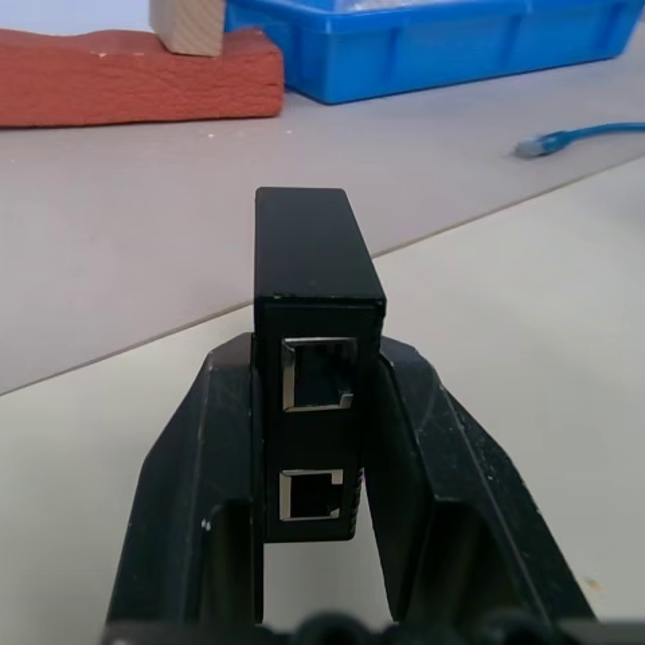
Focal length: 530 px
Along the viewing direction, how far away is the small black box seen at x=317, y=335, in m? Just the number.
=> 0.08
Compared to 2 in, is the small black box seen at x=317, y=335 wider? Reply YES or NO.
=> NO
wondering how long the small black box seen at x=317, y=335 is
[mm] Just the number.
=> 68
